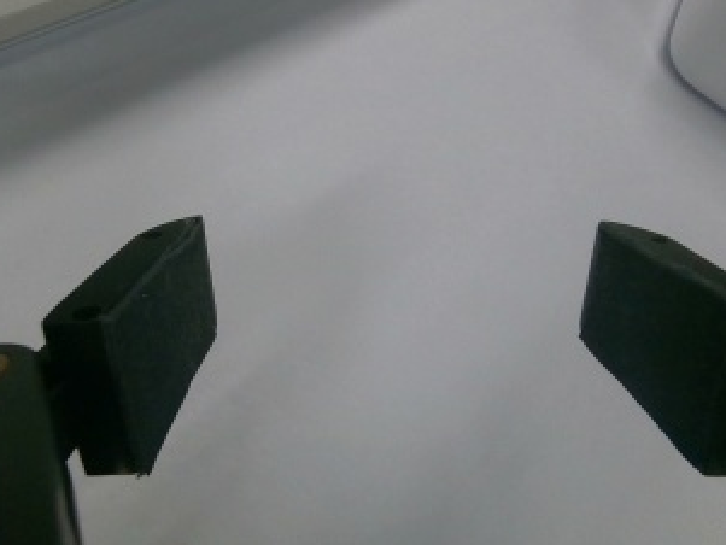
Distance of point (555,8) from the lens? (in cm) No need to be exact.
27 centimetres
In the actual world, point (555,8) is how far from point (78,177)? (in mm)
240 millimetres
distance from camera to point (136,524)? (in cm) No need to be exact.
14 centimetres
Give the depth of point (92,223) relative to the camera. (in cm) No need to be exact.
17 centimetres
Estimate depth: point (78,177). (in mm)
175 millimetres
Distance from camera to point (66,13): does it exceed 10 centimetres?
Yes
